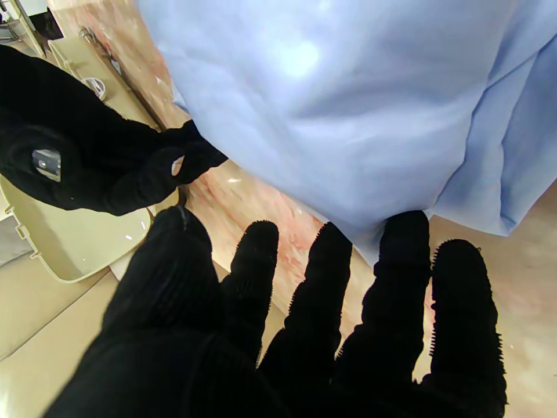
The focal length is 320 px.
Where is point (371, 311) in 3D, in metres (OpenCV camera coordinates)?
(0.031, 0.035, 0.108)

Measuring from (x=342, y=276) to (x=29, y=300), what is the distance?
59.4cm

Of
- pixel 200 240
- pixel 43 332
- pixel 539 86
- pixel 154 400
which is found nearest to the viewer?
pixel 154 400

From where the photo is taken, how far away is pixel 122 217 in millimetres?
576

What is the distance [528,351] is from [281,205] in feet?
0.672

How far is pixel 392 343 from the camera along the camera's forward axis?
9.8cm

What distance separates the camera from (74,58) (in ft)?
1.498

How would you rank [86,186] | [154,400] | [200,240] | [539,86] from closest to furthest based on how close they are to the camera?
1. [154,400]
2. [200,240]
3. [539,86]
4. [86,186]

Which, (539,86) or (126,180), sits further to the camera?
(126,180)

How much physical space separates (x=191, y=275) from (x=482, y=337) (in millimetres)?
89

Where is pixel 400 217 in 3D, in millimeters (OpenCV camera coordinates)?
(45, 3, 119)

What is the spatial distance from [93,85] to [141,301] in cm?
45.2

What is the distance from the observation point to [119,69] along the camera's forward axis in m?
0.472

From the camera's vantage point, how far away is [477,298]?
10.4 centimetres

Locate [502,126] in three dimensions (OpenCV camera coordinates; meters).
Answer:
(0.073, -0.027, 0.106)

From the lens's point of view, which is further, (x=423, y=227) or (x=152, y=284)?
(x=423, y=227)

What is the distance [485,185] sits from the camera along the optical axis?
112mm

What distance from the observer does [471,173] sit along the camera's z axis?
113mm

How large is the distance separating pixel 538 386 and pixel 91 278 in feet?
1.969

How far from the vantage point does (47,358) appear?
1.439 feet

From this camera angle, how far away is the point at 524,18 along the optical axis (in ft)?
0.295

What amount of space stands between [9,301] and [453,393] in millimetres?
660

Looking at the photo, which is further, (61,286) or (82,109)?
(61,286)
